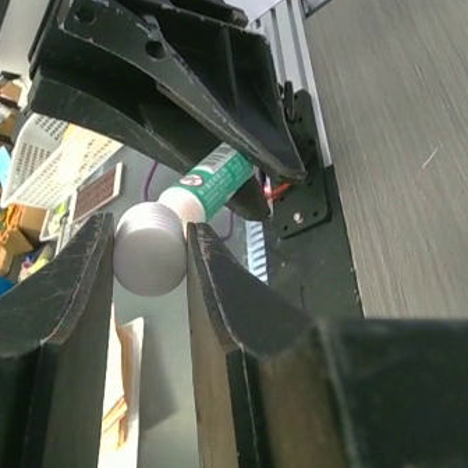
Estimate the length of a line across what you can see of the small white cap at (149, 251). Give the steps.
True size: about 2.5 cm
Endpoints: (149, 202), (149, 295)
Apparent size = 295 - 202 = 93 px
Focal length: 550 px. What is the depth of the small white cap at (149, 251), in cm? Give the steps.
Depth = focal length * true size / apparent size = 550 * 2.5 / 93 = 14.8 cm
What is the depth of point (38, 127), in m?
1.28
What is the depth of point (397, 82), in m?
0.59
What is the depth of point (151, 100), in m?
0.27
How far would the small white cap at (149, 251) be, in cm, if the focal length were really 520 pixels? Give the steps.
Depth = focal length * true size / apparent size = 520 * 2.5 / 93 = 14.0 cm
